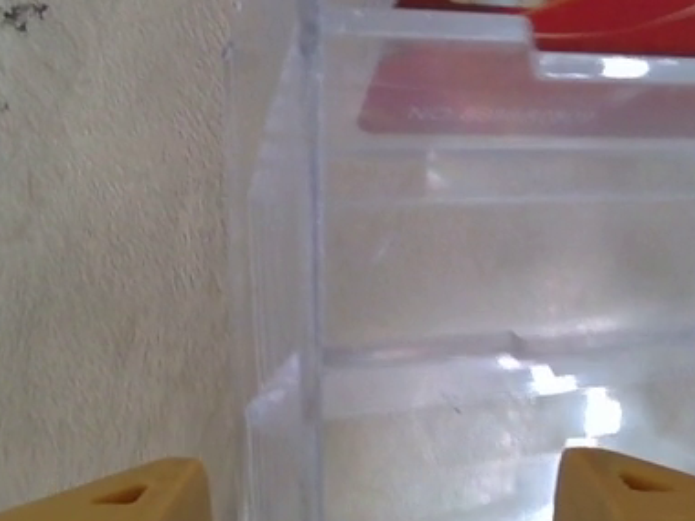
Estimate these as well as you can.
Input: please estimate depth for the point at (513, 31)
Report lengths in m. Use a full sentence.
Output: The picture puts the point at (513, 31) at a depth of 0.080 metres.
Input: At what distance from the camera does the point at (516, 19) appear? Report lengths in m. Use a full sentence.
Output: The camera sees the point at (516, 19) at a depth of 0.078 metres.
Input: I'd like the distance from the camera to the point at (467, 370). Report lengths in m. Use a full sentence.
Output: The picture puts the point at (467, 370) at a depth of 0.132 metres.
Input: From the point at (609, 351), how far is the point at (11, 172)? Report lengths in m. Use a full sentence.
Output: Going straight from the point at (609, 351) to the point at (11, 172) covers 0.112 metres.
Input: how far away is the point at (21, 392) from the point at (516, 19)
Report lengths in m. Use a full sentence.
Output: The distance of the point at (516, 19) from the point at (21, 392) is about 0.092 metres.
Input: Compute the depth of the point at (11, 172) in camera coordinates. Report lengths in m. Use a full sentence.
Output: Relative to the camera, the point at (11, 172) sits at a depth of 0.112 metres.
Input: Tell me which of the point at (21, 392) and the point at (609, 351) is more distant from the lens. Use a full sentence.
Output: Between the point at (609, 351) and the point at (21, 392), the one that lies farther from the camera is the point at (609, 351).
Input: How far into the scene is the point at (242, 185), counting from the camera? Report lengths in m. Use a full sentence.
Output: The distance between the lens and the point at (242, 185) is 0.121 metres.
